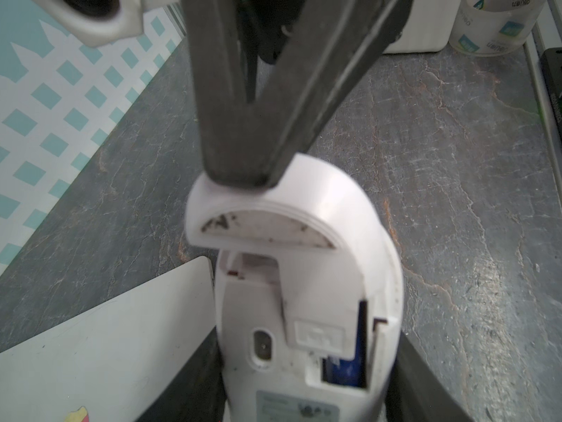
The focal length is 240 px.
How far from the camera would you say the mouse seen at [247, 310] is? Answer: 7.3 cm.
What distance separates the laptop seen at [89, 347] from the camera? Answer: 28.9 cm.
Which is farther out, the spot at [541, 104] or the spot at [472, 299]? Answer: The spot at [541, 104].
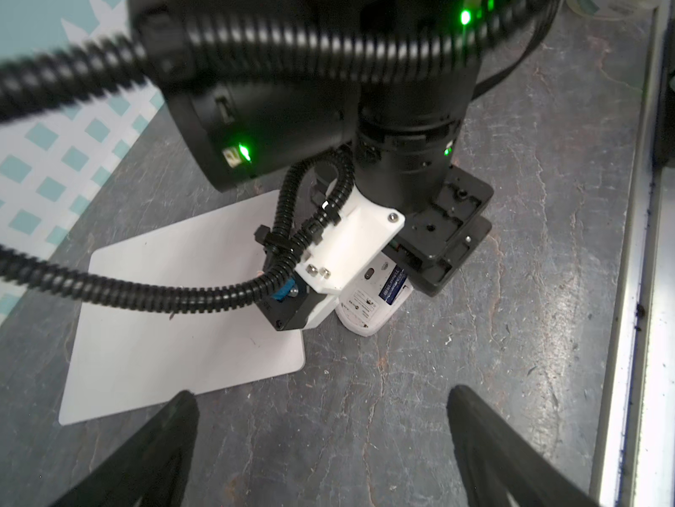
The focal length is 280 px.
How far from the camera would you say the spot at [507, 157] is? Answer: 33.0 cm.
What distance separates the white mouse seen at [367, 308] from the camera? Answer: 28.9 cm.
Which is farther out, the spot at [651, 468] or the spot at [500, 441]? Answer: The spot at [651, 468].
